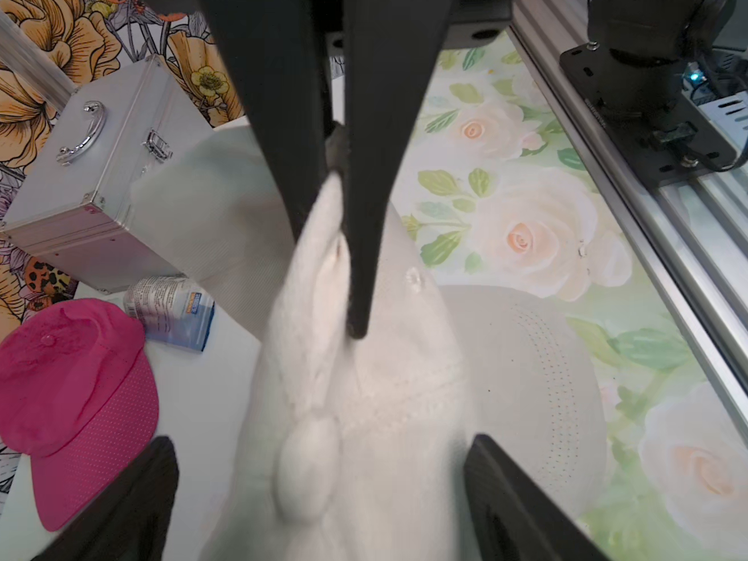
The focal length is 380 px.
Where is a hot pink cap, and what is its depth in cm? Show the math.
Pixel: (69, 382)
Edges: (3, 441), (151, 371)
Span in pixels = √((151 − 3)² + (441 − 371)²) = 164 px
True span ≈ 19.0 cm
Depth = focal length × true span ÷ span in pixels = 380 × 19.0 ÷ 164 = 44.0 cm
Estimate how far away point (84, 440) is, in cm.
42.1
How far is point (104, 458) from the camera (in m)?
0.406
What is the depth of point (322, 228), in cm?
8.7
